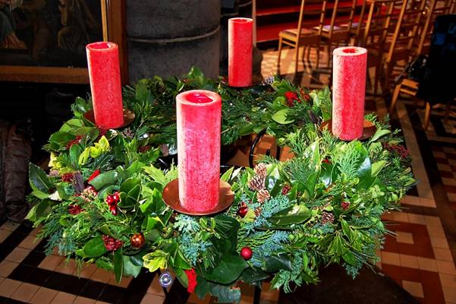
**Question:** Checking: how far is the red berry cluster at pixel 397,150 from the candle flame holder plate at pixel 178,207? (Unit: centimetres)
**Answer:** Around 57.2cm, point to point.

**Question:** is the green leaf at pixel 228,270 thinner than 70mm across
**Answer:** Yes.

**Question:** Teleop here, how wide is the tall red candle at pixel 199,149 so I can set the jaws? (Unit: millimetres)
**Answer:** I'd say 64mm.

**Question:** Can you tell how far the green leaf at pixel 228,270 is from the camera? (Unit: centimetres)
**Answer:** The depth is 122.7cm.

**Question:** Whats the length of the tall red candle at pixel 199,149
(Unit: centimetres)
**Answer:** Somewhere around 19.0cm.

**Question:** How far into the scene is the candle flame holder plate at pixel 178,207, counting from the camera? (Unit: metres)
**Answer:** 1.164m, roughly.

